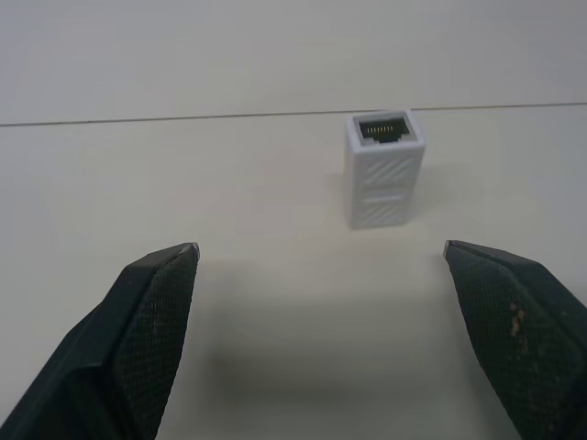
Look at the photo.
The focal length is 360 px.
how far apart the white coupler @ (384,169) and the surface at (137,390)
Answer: They're about 7.6 centimeters apart.
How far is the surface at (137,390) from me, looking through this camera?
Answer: Approximately 6.2 centimeters.
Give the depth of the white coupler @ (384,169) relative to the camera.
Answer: I'd estimate 9.8 centimeters.
